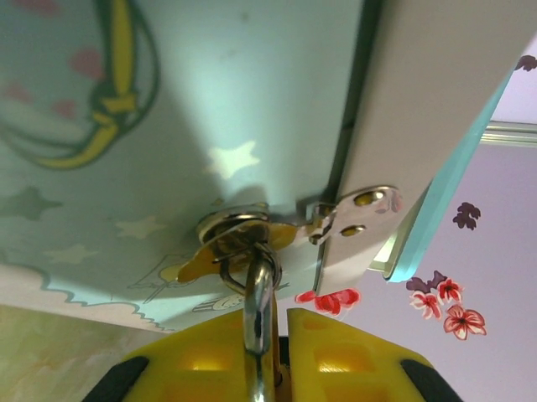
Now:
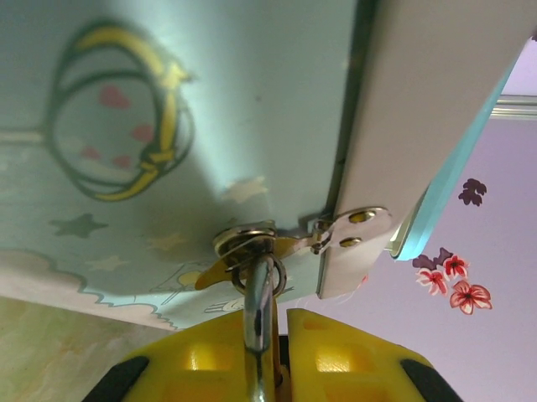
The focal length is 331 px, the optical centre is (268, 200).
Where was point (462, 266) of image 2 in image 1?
[456, 290]
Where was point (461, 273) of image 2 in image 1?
[455, 297]
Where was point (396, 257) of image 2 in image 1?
[388, 278]
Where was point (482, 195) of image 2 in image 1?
[477, 219]
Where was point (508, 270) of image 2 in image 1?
[502, 296]
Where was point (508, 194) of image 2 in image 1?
[501, 219]
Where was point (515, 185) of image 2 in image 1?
[509, 210]
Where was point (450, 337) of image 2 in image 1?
[444, 363]
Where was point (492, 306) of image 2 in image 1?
[486, 332]
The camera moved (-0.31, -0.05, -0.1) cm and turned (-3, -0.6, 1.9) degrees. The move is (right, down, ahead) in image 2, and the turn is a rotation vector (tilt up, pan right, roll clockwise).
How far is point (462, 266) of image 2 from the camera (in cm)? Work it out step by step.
Match in image 1: (456, 290)
Lens distortion: small
Without the rotation = (456, 290) rotated by (3, 0.6, -1.9) degrees = (461, 266)
Shift in x = 461 − 462 = -1 px, too small to triangulate
Depth ≈ 59.8 cm
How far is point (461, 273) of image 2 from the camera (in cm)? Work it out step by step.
Match in image 1: (455, 297)
Lens distortion: small
Without the rotation = (455, 297) rotated by (3, 0.6, -1.9) degrees = (460, 273)
Shift in x = 460 − 461 = -1 px, too small to triangulate
Depth ≈ 59.5 cm
